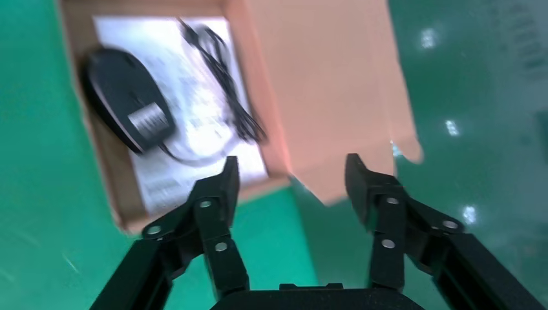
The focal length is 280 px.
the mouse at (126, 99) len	10.2 cm
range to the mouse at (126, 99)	25.9 cm
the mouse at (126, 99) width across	6.1 cm
